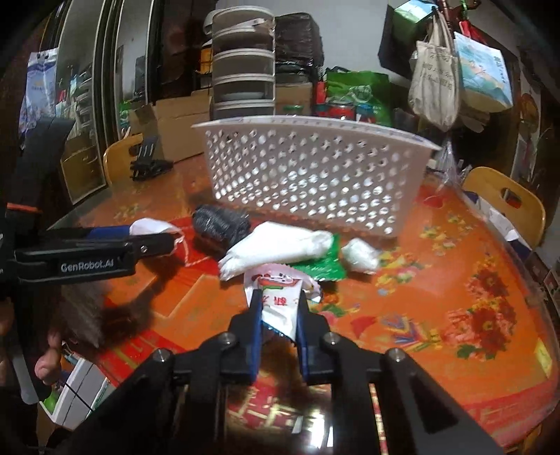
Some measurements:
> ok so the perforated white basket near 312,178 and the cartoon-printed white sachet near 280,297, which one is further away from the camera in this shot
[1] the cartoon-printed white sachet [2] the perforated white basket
2
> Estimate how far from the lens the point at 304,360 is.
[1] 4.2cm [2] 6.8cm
2
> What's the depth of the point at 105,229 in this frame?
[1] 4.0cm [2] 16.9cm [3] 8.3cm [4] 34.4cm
2
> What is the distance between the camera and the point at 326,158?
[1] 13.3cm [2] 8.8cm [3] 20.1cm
3
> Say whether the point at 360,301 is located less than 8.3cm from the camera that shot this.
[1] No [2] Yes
1
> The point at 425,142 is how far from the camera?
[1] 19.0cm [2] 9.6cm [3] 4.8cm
1
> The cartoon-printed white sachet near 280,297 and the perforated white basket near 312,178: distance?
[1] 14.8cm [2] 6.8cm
1
